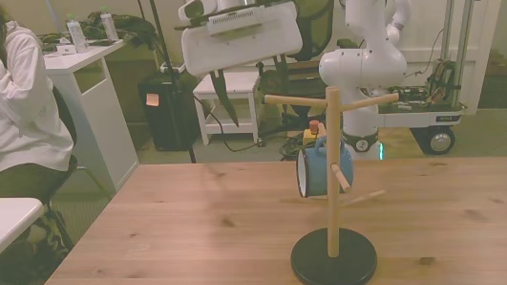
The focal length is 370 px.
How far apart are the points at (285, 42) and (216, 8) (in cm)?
12.1
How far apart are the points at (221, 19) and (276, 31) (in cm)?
9.0
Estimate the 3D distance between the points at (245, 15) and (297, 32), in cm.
8.7
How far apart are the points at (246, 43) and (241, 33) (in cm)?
1.8
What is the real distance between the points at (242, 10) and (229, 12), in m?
0.020
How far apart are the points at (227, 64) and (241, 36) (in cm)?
5.0
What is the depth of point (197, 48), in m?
0.617
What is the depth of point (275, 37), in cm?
62.3
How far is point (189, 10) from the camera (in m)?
0.592
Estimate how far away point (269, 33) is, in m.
0.621
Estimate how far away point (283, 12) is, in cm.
61.6
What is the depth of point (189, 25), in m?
0.603
